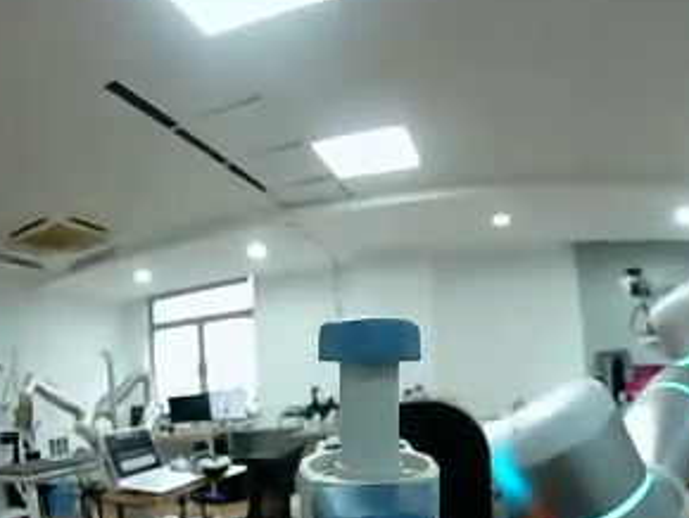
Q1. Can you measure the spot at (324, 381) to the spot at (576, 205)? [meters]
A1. 3.194 m

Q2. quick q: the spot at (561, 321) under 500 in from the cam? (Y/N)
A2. Y

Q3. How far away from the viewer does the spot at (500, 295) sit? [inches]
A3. 203.8 in

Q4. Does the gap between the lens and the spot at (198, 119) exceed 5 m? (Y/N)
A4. N

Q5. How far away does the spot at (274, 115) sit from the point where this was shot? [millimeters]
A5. 2803 mm

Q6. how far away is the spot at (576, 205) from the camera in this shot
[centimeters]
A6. 405.0 cm

